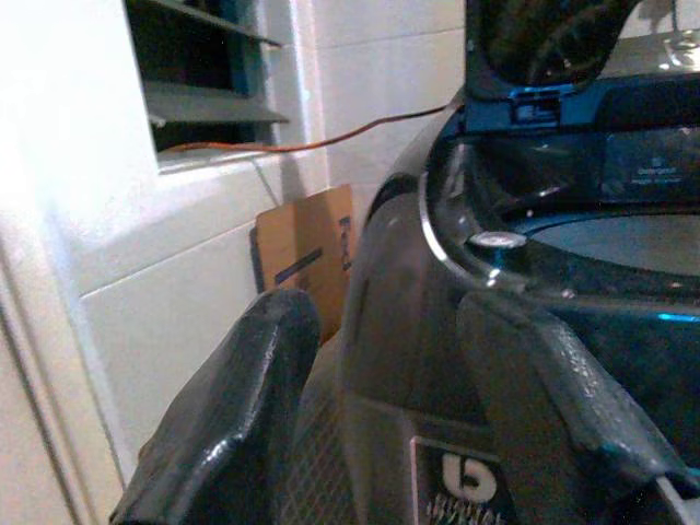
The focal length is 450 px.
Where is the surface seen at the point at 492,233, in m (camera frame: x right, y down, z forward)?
(0.070, -0.016, 0.232)

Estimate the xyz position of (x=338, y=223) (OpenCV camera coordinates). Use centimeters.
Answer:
(-4.6, -9.0, 99.5)

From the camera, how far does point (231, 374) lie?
66 mm

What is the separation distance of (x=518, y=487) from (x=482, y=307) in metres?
0.033

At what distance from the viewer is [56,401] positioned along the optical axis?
0.421m

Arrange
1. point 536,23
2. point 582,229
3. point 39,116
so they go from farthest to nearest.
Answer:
point 582,229
point 536,23
point 39,116

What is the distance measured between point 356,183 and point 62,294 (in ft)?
2.416

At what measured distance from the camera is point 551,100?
0.511m

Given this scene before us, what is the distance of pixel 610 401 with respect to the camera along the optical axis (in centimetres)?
6.2

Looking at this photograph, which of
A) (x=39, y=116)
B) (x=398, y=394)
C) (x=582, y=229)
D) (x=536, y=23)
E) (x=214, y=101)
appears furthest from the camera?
(x=214, y=101)

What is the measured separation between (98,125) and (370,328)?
1.357 ft

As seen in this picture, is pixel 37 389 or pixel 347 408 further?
pixel 37 389

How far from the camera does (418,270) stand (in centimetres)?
19.9

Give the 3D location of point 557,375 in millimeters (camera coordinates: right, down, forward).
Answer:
(29, 17, 66)

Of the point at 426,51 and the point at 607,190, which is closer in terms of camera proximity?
the point at 607,190

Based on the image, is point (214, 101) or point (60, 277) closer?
point (60, 277)

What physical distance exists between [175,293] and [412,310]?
438 mm

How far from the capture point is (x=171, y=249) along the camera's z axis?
1.800 feet

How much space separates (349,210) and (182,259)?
545 mm

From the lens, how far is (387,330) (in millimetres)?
204

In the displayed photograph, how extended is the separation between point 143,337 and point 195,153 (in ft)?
1.039

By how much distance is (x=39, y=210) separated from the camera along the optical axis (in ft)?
1.318

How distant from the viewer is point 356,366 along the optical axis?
0.214 meters
